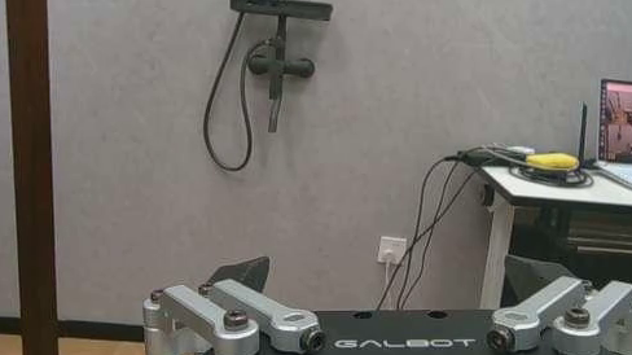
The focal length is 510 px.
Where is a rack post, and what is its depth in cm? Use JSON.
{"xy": [23, 144], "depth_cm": 73.7}
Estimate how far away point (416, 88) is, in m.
1.528
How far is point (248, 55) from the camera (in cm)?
145.0
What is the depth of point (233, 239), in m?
1.595
